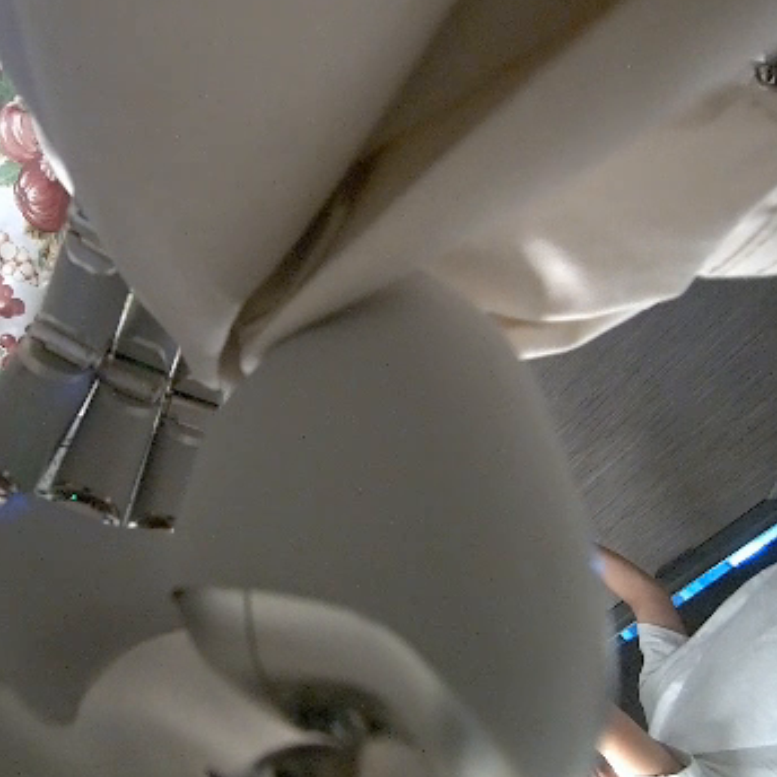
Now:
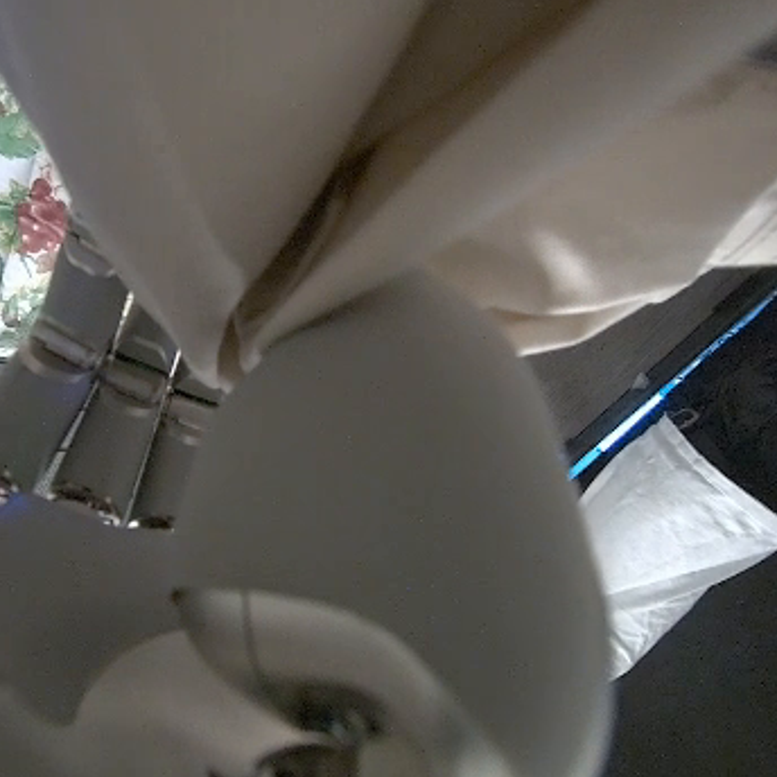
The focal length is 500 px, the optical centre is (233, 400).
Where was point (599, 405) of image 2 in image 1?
[727, 513]
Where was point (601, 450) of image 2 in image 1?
[732, 565]
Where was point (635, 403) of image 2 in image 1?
[775, 515]
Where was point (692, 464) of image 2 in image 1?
out of view
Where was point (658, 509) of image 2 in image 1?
out of view
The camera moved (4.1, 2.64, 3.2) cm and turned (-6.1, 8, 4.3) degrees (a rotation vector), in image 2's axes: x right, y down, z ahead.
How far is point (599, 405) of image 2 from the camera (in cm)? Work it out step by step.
Same point in image 1: (727, 513)
Lens distortion: small, but non-square pixels can throw off triangulation
Estimated depth ≈ 148.8 cm
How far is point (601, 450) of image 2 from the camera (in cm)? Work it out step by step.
Same point in image 1: (732, 565)
Lens distortion: small, but non-square pixels can throw off triangulation
Estimated depth ≈ 142.1 cm
